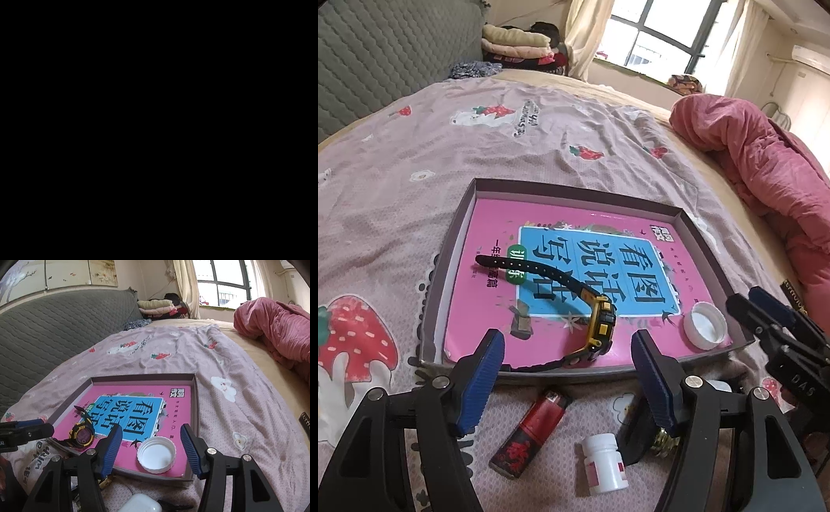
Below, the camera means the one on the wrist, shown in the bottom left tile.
- depth to the white bottle cap located at (156, 454): 6 in
- distance from camera to the black-and-yellow wristwatch located at (81, 435): 7 in
- the point at (66, 336) range from camera: 27 in
- the point at (229, 314) distance to camera: 82 in
- the point at (146, 425) camera depth: 8 in
- sensor-to-point at (86, 398) distance: 12 in
